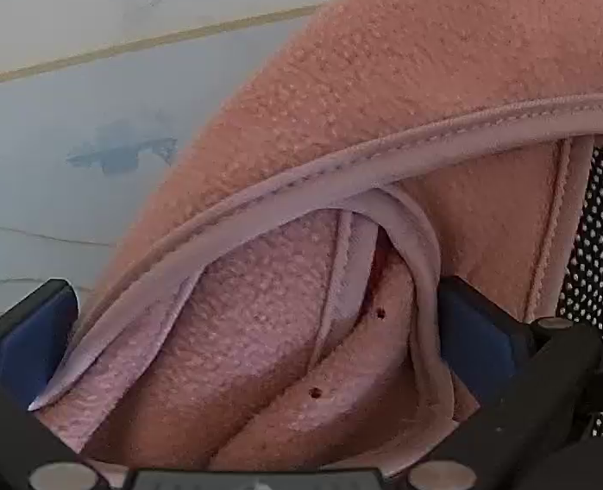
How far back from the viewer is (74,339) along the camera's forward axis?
0.121 m

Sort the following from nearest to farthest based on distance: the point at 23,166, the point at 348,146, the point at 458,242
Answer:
1. the point at 348,146
2. the point at 458,242
3. the point at 23,166

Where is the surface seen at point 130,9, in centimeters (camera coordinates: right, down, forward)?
(-6.2, -8.5, 21.8)

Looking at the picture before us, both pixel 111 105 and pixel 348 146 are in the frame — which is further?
pixel 111 105

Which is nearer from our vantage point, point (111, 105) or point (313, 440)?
point (313, 440)

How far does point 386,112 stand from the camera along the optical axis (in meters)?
0.117

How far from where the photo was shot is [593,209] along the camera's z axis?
17.6 cm

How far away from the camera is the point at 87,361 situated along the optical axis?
0.120 metres

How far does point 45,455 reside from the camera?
0.067 meters

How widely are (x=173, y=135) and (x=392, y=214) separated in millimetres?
97

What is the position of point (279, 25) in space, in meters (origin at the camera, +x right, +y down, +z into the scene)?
(-0.007, -0.075, 0.214)

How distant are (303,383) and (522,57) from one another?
8.0 centimetres

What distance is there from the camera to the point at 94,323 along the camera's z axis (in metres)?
0.120

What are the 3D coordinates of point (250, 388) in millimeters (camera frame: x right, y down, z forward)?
(-10, 31, 135)

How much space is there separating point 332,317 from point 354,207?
0.024 metres

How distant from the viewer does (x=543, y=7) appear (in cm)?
12.1

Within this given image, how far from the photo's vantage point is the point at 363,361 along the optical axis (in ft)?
0.444

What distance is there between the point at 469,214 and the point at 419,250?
1.4cm

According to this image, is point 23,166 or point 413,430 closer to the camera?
point 413,430

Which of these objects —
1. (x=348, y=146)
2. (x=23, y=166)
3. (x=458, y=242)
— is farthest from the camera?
(x=23, y=166)

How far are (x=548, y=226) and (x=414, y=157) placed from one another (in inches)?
1.75

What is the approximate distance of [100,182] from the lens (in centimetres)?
19.6
